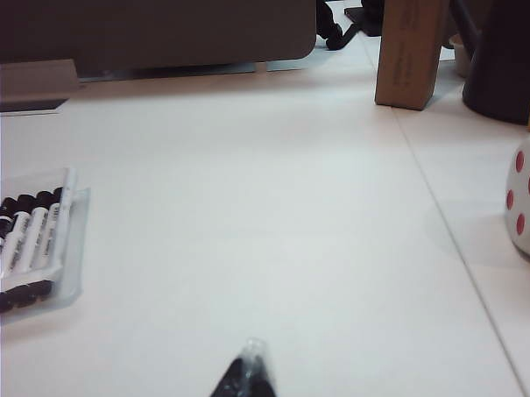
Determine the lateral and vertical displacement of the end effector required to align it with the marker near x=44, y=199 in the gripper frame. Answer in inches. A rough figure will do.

9 in left; 4 in down

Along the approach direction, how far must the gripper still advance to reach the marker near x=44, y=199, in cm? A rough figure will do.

27 cm

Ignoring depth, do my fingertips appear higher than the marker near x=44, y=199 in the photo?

no

